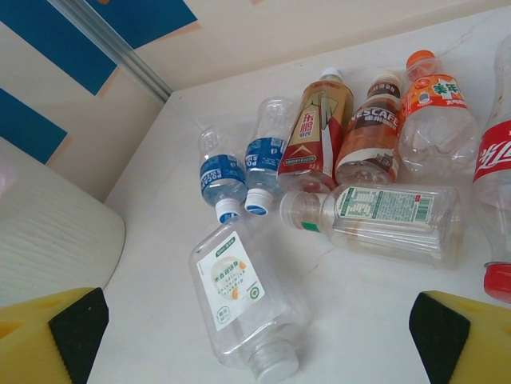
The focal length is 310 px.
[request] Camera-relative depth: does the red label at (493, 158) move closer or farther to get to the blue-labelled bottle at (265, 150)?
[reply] farther
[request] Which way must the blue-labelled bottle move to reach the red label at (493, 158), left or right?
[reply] right
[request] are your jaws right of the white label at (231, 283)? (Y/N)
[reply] Y
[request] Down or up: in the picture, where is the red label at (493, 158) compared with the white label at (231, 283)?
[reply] up
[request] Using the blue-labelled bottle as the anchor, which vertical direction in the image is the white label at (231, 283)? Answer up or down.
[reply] down
